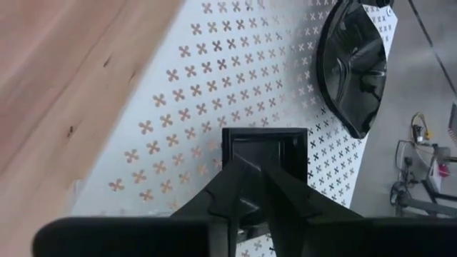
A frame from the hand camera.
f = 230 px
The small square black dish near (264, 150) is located 0.9 inches from the end effector's fingertips.
